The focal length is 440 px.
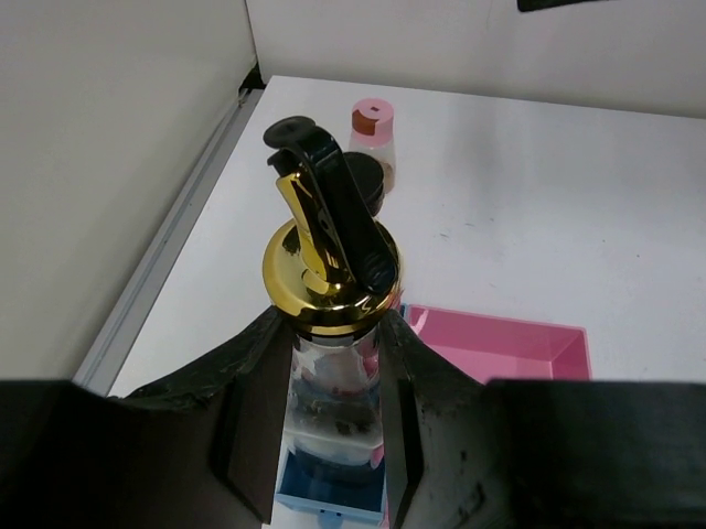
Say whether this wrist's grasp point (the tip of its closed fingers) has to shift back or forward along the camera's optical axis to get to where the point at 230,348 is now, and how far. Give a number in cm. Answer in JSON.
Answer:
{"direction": "back", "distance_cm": 4.7}

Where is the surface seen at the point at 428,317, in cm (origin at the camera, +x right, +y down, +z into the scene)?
(6.6, 4.4, 38.2)

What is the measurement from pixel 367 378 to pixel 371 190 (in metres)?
0.093

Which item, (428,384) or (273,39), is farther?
(273,39)

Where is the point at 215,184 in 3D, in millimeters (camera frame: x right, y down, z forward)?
(-181, -111, 569)

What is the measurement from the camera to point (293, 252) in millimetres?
120

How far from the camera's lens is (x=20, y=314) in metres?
0.355

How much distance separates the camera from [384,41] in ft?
2.114

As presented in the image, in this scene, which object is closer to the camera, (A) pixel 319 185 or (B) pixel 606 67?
(A) pixel 319 185

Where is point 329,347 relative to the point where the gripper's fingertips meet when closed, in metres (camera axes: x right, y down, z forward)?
(-0.001, 0.006, -0.024)

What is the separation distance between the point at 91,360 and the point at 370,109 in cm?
38.8

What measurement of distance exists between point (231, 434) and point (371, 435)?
113mm

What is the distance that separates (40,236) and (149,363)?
148mm

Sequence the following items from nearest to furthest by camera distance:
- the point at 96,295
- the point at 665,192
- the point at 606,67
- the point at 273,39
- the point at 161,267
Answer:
the point at 96,295, the point at 161,267, the point at 665,192, the point at 606,67, the point at 273,39

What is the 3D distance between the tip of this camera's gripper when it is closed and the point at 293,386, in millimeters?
34

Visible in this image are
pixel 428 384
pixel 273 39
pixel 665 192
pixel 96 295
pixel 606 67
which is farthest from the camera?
pixel 273 39

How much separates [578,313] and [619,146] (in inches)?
11.67

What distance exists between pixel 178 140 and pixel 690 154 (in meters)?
0.682

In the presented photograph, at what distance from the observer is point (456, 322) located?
1.252 feet

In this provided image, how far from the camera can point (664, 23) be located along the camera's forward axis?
54.9 centimetres

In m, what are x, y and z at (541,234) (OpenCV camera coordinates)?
(0.222, -0.040, 0.509)

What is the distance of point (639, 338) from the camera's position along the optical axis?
16.97 inches

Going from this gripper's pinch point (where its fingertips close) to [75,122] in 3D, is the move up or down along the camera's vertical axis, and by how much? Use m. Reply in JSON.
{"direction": "up", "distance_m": 0.145}

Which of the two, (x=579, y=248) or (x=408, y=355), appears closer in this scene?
(x=408, y=355)

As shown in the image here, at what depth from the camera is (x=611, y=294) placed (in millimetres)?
461

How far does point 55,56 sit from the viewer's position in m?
0.346

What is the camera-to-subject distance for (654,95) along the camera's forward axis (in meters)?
0.622
